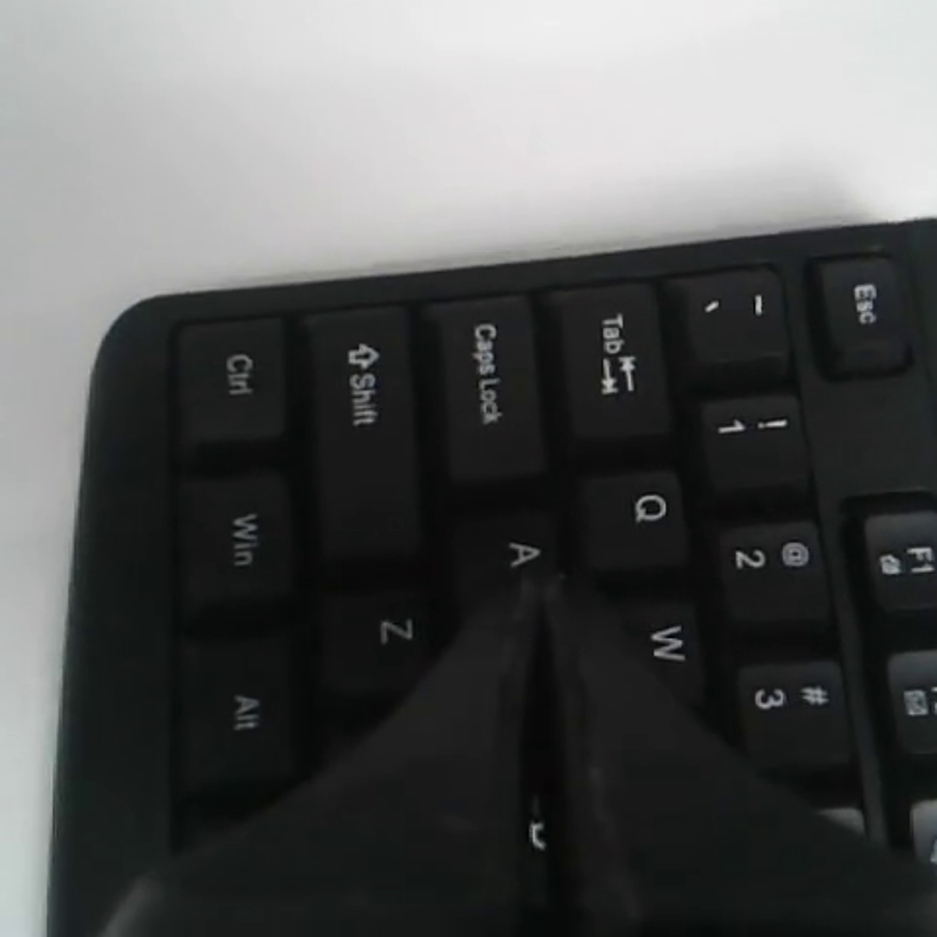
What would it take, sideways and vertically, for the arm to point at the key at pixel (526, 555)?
Left 0.1 inches, up 0.3 inches

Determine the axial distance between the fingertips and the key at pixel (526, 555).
~0.9 inches

